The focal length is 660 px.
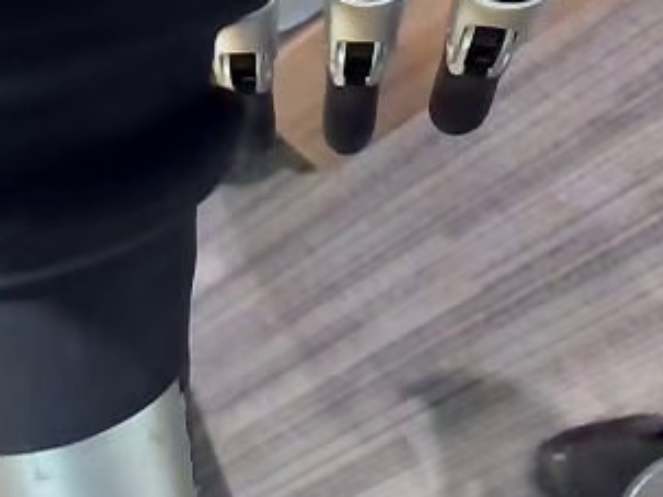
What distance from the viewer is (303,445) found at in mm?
662

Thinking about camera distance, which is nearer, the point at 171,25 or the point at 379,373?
the point at 171,25

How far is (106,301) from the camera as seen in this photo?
2.30 inches

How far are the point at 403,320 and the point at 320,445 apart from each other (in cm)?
14.9

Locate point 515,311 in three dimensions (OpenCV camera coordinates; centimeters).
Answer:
(16.4, 5.8, 62.4)

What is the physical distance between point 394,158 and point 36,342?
66.1 centimetres

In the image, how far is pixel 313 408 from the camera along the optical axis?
2.193ft

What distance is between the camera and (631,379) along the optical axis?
580mm

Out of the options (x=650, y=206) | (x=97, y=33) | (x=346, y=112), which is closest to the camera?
(x=97, y=33)

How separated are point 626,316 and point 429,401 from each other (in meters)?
0.18

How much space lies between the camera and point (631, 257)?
23.77 inches

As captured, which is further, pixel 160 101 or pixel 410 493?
pixel 410 493

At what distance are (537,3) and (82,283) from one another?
0.384 ft

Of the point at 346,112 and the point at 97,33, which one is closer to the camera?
the point at 97,33

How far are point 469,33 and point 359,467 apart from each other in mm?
547

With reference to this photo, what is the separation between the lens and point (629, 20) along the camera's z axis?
0.66 meters

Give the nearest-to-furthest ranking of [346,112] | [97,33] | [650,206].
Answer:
1. [97,33]
2. [346,112]
3. [650,206]

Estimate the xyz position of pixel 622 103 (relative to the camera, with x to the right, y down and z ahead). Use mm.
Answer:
(255, -127, 638)

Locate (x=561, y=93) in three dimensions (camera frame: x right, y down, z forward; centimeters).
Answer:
(21.0, -14.3, 66.0)

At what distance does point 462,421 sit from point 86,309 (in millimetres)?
596

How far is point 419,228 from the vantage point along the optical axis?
0.68 metres

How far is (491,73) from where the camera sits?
16.6 cm

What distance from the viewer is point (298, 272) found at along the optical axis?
2.330ft
